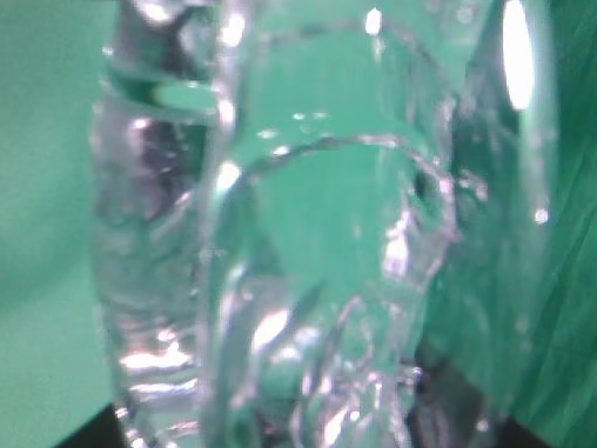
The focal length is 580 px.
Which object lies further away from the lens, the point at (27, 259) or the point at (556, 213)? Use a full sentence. Checking the point at (27, 259) against the point at (556, 213), the farther from the camera turns out to be the point at (556, 213).
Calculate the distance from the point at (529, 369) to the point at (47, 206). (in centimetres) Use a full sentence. The distance of the point at (529, 369) from the point at (47, 206) is about 34.5 cm.
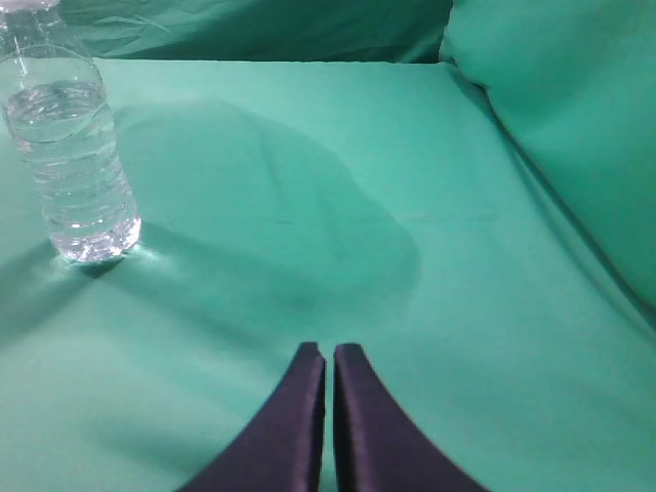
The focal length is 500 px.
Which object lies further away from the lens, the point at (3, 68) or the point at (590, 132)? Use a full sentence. Checking the point at (3, 68) against the point at (590, 132), the farther from the camera turns out to be the point at (590, 132).
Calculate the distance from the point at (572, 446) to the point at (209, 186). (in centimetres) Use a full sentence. The distance of the point at (572, 446) from the point at (209, 186) is about 31.0 cm.
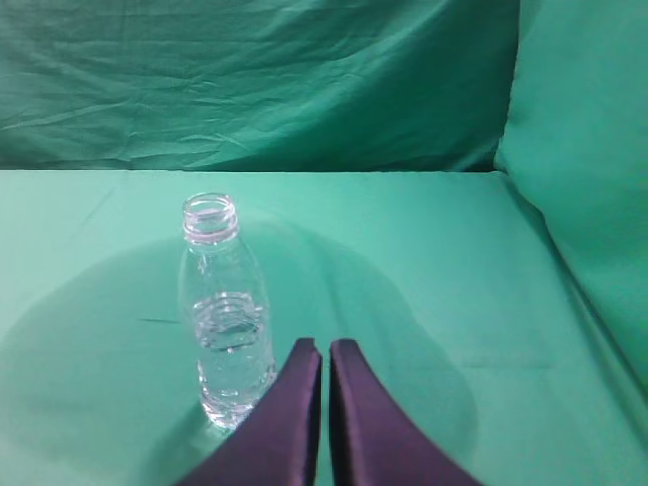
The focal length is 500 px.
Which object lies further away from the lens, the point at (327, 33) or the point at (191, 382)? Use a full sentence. Checking the point at (327, 33) against the point at (191, 382), the farther from the camera turns out to be the point at (327, 33).
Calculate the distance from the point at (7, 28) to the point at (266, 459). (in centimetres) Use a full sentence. The distance of the point at (7, 28) from the point at (266, 459) is about 79.0 cm.
